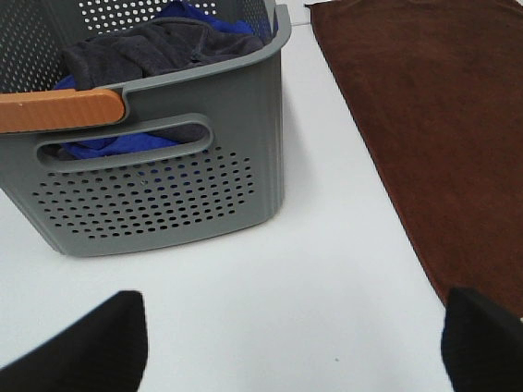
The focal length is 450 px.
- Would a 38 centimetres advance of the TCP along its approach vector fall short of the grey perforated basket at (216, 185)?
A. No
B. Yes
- A
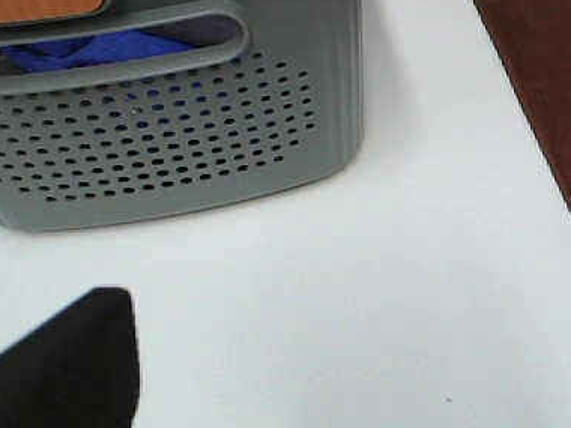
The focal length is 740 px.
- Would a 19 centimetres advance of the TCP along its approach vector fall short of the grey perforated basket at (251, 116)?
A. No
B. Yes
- B
